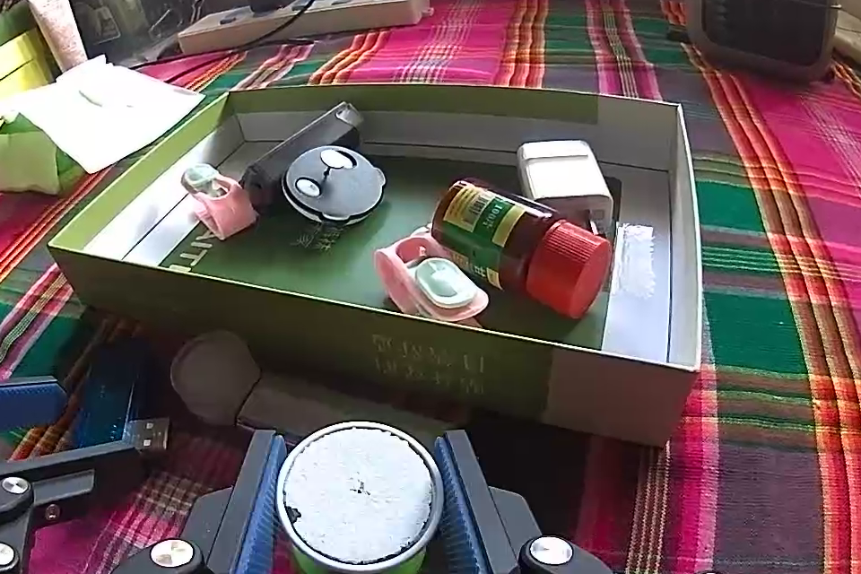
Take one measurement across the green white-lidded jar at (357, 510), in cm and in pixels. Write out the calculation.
True size ≈ 3.3 cm
Edges: (286, 537), (440, 481)
Apparent size = √((440 - 286)² + (537 - 481)²) = 164 px
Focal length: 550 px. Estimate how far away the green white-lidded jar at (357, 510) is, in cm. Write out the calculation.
Depth = focal length × true size / apparent size = 550 × 3.3 / 164 = 11.1 cm
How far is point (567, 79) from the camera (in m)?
0.313
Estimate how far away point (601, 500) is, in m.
0.132
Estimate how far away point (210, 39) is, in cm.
50.8
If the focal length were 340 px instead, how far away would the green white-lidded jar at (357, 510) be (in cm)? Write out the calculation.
Depth = focal length × true size / apparent size = 340 × 3.3 / 164 = 6.8 cm
